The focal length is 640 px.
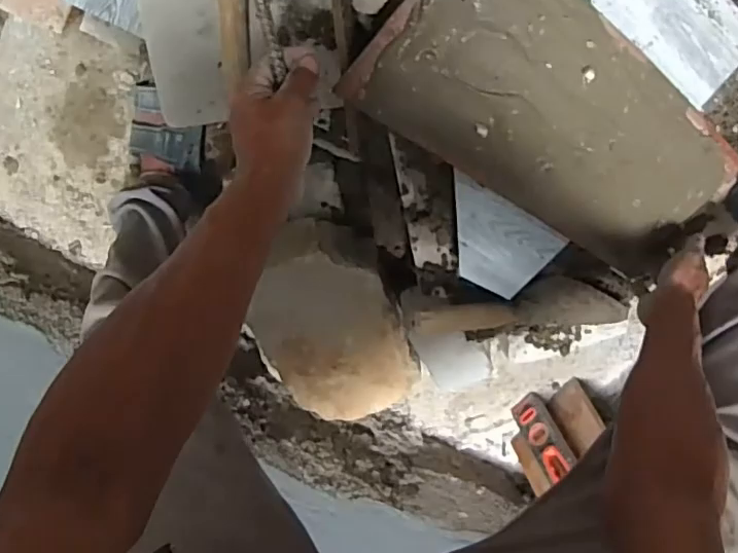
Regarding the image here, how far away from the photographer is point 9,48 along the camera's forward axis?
2.837ft

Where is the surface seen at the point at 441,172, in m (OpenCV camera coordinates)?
(0.071, -0.101, 0.611)

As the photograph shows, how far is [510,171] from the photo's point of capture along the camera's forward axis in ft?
1.89

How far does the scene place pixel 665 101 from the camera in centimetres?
52.8

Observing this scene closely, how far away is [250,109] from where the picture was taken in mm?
437

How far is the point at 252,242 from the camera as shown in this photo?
1.304 feet

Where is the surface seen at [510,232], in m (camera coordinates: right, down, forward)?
(0.146, -0.045, 0.645)

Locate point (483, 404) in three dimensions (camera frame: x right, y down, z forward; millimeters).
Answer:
(222, 254, 1212)

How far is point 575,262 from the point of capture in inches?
27.95

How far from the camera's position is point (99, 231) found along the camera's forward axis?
105.3cm

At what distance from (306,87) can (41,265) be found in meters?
0.78

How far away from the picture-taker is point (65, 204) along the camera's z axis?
102.9 cm

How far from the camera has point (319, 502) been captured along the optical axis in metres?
0.97
